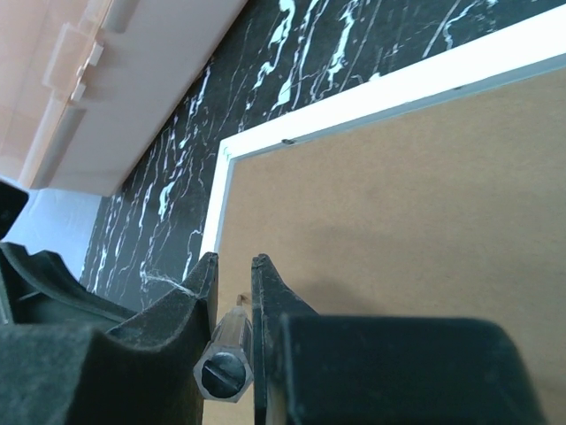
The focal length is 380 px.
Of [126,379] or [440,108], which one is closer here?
[126,379]

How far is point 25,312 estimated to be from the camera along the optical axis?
0.23m

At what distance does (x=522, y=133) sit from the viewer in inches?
5.20

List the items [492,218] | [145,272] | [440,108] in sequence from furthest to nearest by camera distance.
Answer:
[145,272] → [440,108] → [492,218]

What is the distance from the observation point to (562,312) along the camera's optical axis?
4.40 inches

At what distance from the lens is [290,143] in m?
0.22

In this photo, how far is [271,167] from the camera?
0.753ft

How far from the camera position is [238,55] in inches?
13.62

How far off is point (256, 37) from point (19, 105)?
25.4 centimetres

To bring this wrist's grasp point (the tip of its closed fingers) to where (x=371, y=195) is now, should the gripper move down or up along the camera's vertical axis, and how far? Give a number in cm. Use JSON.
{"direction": "up", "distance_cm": 2.7}

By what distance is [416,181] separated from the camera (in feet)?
0.51

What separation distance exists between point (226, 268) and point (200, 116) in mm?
195

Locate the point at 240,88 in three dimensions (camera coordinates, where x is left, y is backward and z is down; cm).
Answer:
(3.7, -32.7, -10.5)

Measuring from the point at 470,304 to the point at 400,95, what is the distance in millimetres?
92

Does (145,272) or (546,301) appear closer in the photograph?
(546,301)

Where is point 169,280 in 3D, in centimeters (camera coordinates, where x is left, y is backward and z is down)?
(10.4, -34.3, 6.2)

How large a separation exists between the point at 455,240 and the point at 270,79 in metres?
0.20

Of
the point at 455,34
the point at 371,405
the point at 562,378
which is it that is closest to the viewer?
the point at 371,405

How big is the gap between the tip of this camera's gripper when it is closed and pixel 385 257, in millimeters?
60

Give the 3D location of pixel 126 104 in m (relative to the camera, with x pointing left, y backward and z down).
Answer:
(0.164, -0.392, -0.113)

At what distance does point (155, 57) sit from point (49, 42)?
0.301 ft

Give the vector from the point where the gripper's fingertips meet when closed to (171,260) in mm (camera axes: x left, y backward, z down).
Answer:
(86, -201, 26)

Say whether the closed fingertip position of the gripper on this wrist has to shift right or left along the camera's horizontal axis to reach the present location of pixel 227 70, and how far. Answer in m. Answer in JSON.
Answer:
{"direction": "left", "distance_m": 0.034}

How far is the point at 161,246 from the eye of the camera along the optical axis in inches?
14.74

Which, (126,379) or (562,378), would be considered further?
(562,378)

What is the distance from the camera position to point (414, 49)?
19.8 centimetres

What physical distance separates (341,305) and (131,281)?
31.6 centimetres
